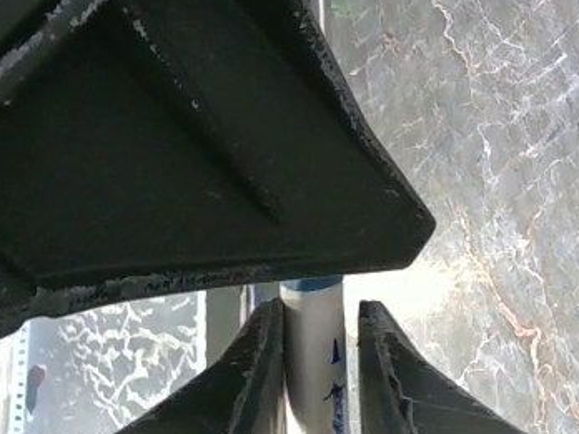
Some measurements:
### So how far away from us is the spot at pixel (257, 10) in this picture, in millimetres?
114 millimeters.

### Taking the spot at pixel (27, 137) as the reference, how far behind it is the spot at pixel (420, 281) in depth, in millimetres?
210 millimeters.

### How far away from the viewer does the spot at pixel (183, 98) sit, in millimetres?
107 millimeters.

### Say how far the spot at pixel (27, 137) is from the spot at pixel (183, 98). In millimetres, please.
23 millimeters.

### distance from camera to the spot at pixel (381, 348), in millimetres?
109 millimeters.

### How distant is the spot at pixel (97, 25) from the spot at pixel (257, 10), in millimetres?
25 millimeters.

